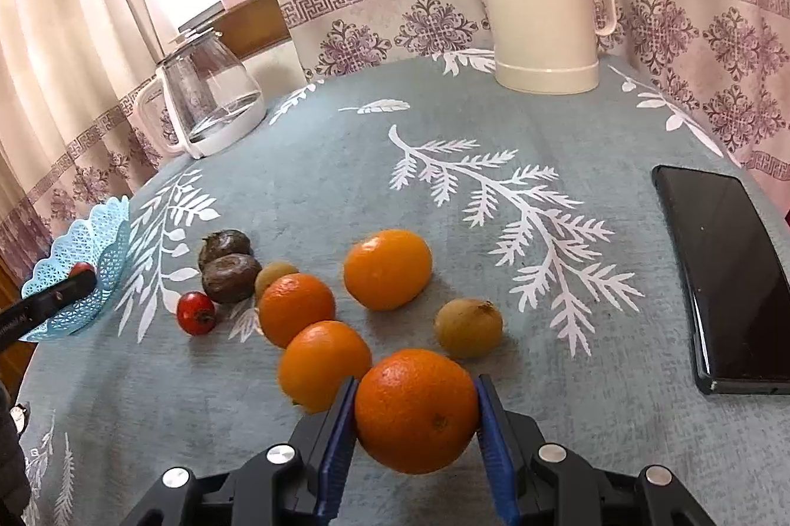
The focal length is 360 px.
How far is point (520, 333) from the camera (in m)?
0.16
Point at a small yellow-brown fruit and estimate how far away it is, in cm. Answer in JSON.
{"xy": [467, 325], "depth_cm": 14.6}
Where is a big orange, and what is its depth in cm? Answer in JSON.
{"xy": [414, 404], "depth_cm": 9.6}
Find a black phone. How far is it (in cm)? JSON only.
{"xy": [713, 232], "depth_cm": 15.5}
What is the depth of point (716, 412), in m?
0.11
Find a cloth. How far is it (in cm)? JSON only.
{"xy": [414, 144], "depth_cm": 29.4}
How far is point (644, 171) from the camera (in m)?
0.21
